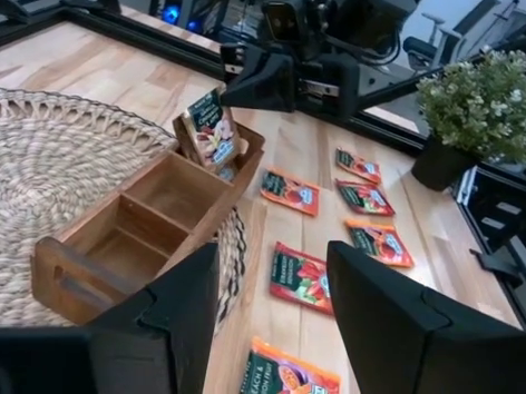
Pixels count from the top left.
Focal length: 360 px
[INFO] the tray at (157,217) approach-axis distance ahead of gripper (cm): 16.0
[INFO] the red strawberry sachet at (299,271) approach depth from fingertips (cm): 21.1
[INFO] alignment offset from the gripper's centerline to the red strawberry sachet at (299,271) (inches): 1.7 right and 5.2 down
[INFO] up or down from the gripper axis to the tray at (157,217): down
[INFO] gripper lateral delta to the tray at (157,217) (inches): 3.0 left
